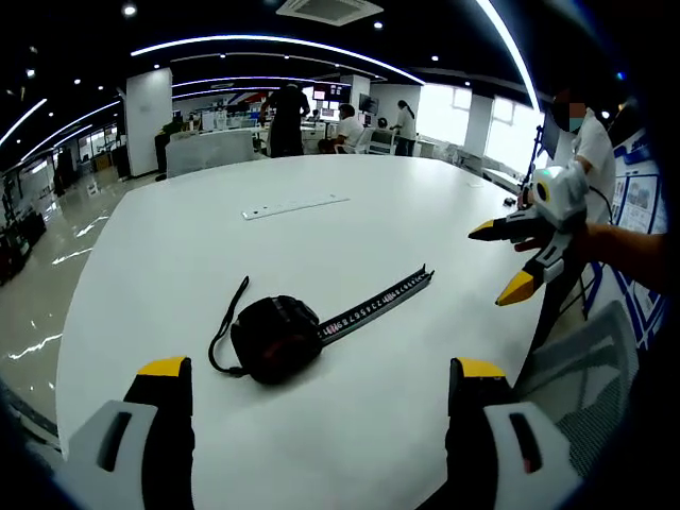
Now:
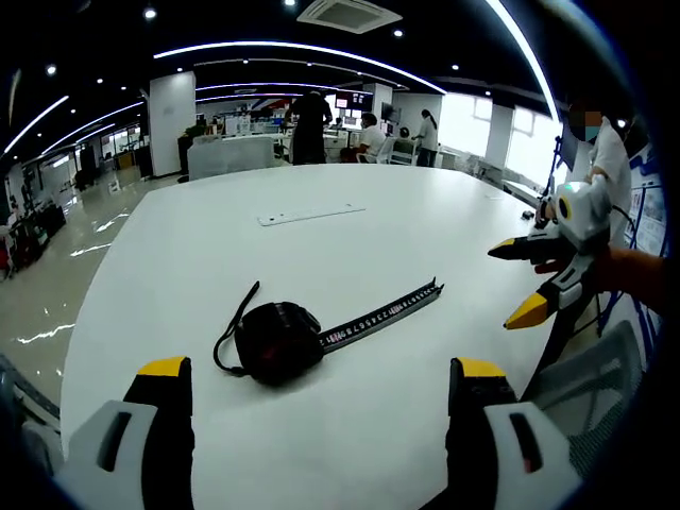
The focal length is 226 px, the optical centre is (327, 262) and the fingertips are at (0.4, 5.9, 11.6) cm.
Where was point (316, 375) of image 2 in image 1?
[314, 370]
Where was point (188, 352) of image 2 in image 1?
[185, 352]
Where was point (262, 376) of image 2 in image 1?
[262, 375]
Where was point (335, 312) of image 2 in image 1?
[329, 304]
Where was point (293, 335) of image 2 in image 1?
[294, 330]
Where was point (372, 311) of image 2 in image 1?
[366, 301]
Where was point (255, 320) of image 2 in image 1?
[252, 317]
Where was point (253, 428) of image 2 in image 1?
[253, 428]
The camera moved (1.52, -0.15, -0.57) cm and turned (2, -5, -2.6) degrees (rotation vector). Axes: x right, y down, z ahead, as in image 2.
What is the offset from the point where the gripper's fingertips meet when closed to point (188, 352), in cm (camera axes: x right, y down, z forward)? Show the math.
Match in image 1: (185, 352)
Lens distortion: too large to triangulate
Estimated depth: about 24.2 cm
Right of the camera: about -18.3 cm
Down from the camera: about 11.9 cm
Offset = (right, down, depth) - fingertips = (-18.3, 11.9, 24.2) - (0.4, 5.9, 11.6) = (-18.7, 6.0, 12.6) cm
Between the fingers? no
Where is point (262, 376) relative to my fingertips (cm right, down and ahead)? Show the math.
Match in image 1: (262, 375)
Lens distortion: noticeable, but triangulation still works here
Without the rotation = (262, 375) rotated by (-2, 5, 2.6) degrees = (277, 380)
Disparity in x = 277 - 262 = 15 px
Pixels from centre = 277 - 327 = -50 px
Depth = (focal length * move right - pixels from centre * move ahead) / disparity = (226 * 1.52 - (-50) * (-0.57)) / 15 = (343.52 - 28.5) / 15 = 315.02 / 15 = 21.0 cm
Right of the camera: about -6.8 cm
Down from the camera: about 12.0 cm
Offset = (right, down, depth) - fingertips = (-6.8, 12.0, 21.0) - (0.4, 5.9, 11.6) = (-7.2, 6.1, 9.4) cm
Between the fingers? no
